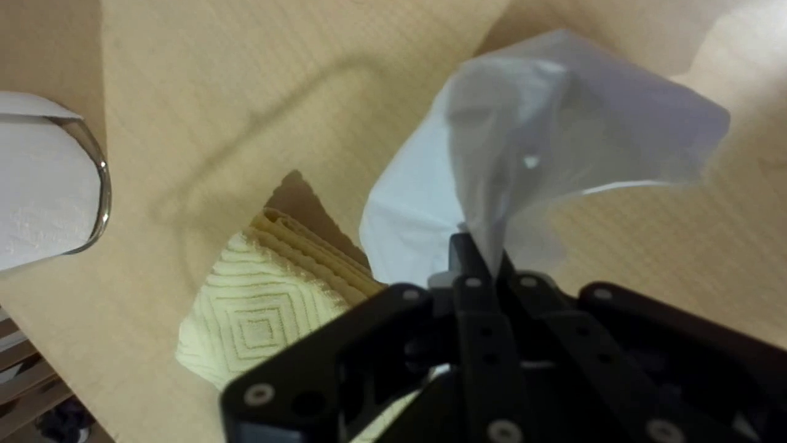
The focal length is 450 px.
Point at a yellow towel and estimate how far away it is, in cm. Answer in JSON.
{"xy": [285, 282], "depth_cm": 32.9}
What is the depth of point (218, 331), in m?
0.348
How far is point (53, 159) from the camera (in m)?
0.392
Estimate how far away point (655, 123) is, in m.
0.163
